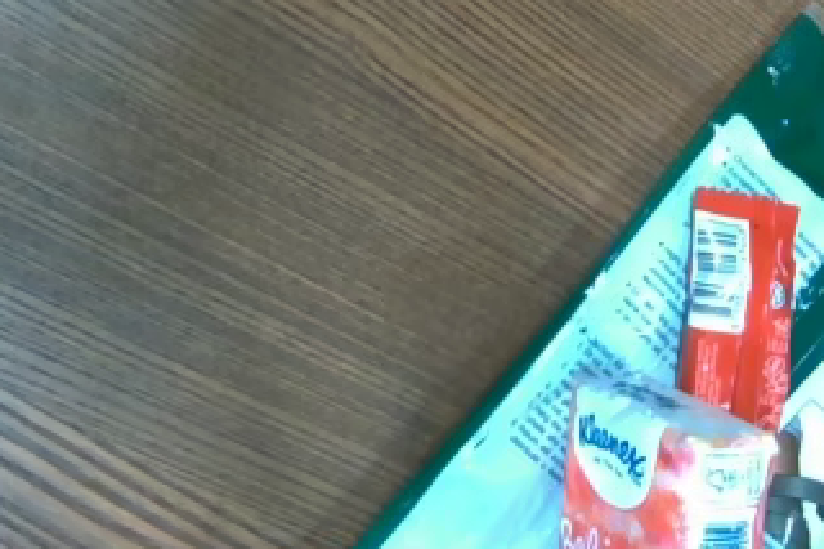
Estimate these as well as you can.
(1) Would lifting the package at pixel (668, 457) straight up in the picture leave it on the right side of the image?
Solution: Yes
(2) Working up from the photo's lower edge, would the package be met sooner than the red packet at pixel (742, 264)?
Solution: Yes
(3) Going to the package and then back again, does the gripper move rightward first, in the camera's view?
Solution: Yes
(4) If you scatter-plot the objects' pixel coordinates on matplotlib's default y-up axes without inverting them, which of the red packet at pixel (742, 264) or the package is plotted higher?
Solution: The package
